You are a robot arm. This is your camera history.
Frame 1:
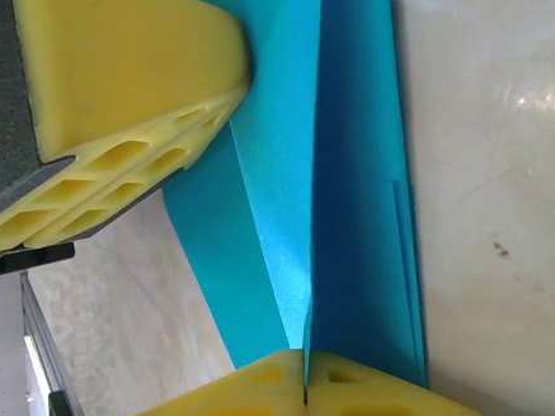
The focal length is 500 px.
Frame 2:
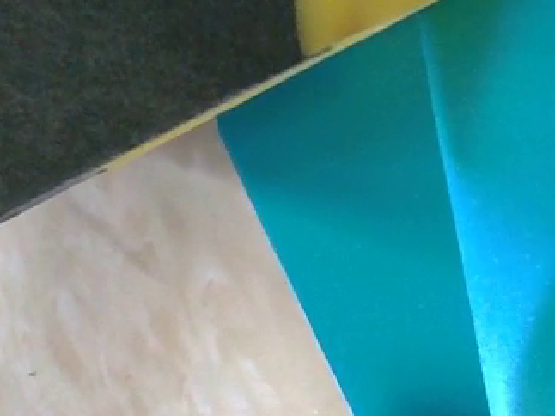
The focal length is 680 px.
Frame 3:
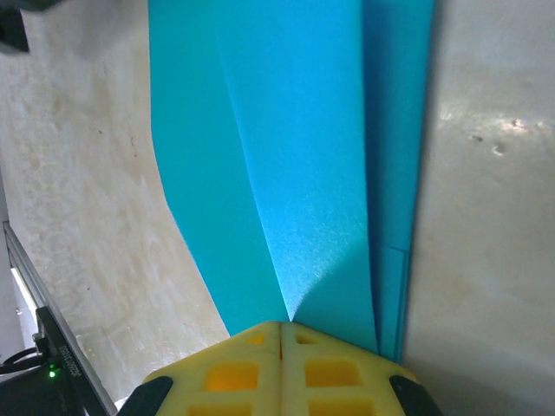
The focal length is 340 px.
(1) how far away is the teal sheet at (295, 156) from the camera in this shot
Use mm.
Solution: 76
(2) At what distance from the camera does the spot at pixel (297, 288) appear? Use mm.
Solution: 84
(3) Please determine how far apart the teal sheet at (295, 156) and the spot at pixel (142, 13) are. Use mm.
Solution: 89
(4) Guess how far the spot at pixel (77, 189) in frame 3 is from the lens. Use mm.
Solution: 213
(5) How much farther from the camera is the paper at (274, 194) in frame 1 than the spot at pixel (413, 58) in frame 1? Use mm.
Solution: 23
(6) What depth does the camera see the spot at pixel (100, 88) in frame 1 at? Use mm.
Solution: 78
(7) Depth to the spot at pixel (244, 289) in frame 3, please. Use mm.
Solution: 103
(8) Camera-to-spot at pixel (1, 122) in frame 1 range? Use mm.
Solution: 77
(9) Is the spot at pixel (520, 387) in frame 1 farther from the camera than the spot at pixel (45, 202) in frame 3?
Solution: no
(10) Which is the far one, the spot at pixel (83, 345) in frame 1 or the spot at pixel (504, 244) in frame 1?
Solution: spot at pixel (83, 345) in frame 1
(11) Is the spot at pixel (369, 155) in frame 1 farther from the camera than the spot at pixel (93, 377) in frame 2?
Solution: no
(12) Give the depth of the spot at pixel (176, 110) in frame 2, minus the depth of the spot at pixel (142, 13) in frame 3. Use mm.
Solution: -59
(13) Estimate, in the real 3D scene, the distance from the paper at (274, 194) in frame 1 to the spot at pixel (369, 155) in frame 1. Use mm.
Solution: 23
